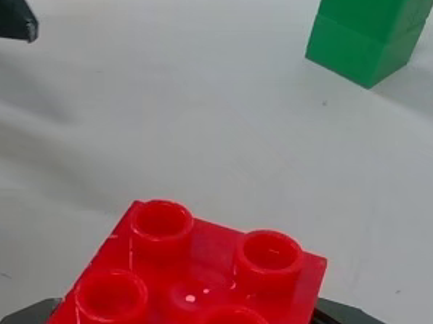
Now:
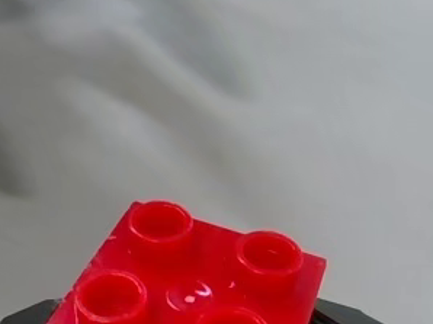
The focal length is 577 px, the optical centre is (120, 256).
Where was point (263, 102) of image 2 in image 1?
[90, 122]
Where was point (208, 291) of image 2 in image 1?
moved
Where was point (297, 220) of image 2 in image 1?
hidden
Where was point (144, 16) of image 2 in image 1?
out of view
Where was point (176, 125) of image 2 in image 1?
[22, 159]
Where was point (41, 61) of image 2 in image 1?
out of view
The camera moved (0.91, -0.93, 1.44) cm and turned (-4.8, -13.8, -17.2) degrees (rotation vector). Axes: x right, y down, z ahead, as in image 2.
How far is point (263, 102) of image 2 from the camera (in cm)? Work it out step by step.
In image 1: (90, 122)
Lens distortion: small
Without the rotation = (90, 122) rotated by (4.8, 13.8, 17.2) degrees = (280, 85)
Shift in x = 280 - 263 = 17 px
Pixels from centre = 280 - 120 = 160 px
Depth = (focal length × move right - pixels from centre × move ahead) / shift = (577 × 0.91 - 160 × 1.44) / 17 = (525.07 - 230.4) / 17 = 294.67 / 17 = 17.3 cm
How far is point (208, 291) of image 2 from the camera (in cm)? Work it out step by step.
In image 1: it moved, so can't triangulate
Estimated depth ≈ 8.2 cm
